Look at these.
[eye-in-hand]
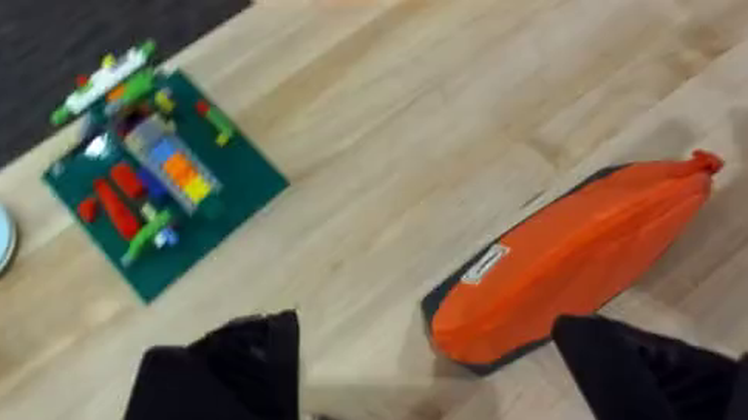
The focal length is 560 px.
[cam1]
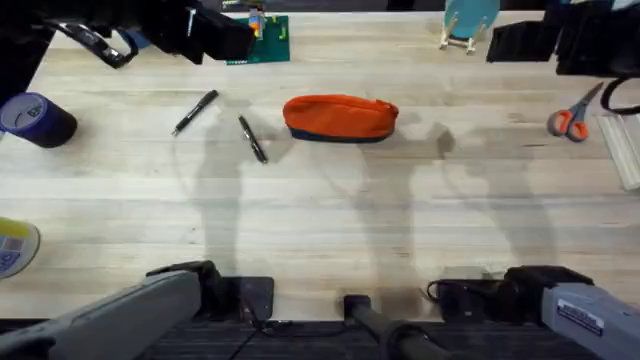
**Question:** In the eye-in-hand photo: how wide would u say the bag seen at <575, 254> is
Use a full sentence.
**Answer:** The real width of the bag seen at <575, 254> is roughly 3.2 inches.

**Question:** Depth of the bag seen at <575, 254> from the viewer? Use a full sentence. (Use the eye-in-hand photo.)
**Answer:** From the lens, the bag seen at <575, 254> is about 14.3 inches away.

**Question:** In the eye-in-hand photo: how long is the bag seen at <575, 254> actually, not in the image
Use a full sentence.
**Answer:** The physical length of the bag seen at <575, 254> comes to roughly 9.2 inches.

